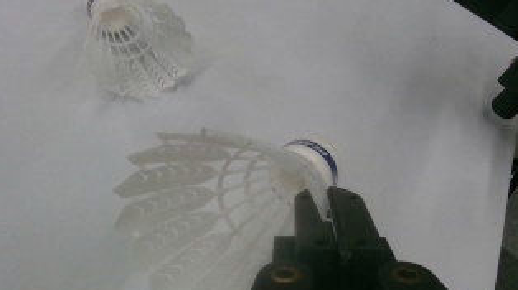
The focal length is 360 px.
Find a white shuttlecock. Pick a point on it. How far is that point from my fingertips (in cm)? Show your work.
Where the fingertips would meet: at (321, 220), depth ≈ 11.4 cm
White shuttlecock: at (137, 43), depth ≈ 24.6 cm
Forward = object depth − fingertip depth = 24.6 − 11.4 = 13.2 cm
Right of the fingertips ≈ -11.6 cm
Down from the fingertips ≈ -11.3 cm
Distance = √(forward² + right² + down²) = √(13.2² + (-11.6)² + (-11.3)²) = 20.9 cm
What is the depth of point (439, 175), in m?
0.284
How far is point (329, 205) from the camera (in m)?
0.117
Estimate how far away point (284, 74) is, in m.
0.283
